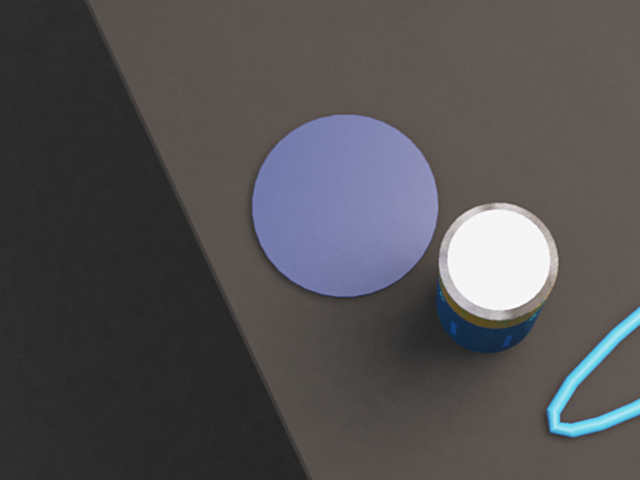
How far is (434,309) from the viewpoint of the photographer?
904 mm

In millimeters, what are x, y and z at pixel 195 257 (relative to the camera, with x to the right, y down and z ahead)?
(-113, 16, 1569)

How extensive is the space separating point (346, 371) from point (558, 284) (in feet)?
0.391

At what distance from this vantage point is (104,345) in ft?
5.116

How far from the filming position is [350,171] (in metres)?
0.916

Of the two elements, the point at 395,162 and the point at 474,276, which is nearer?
the point at 474,276

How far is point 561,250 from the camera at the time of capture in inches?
35.68

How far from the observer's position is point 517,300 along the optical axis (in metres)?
0.768

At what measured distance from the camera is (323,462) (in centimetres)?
89.3

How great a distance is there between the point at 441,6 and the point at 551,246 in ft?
0.686

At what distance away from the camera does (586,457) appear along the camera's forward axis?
2.907ft

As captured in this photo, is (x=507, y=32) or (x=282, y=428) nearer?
(x=507, y=32)

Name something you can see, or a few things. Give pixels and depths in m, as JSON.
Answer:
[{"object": "coaster", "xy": [345, 206], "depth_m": 0.913}]

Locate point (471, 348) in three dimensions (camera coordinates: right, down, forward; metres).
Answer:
(0.077, 0.055, 0.886)

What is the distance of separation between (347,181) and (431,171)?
45 mm

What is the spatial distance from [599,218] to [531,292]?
15.3cm

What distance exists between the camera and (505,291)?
30.28 inches

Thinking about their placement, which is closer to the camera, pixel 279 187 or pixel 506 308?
pixel 506 308
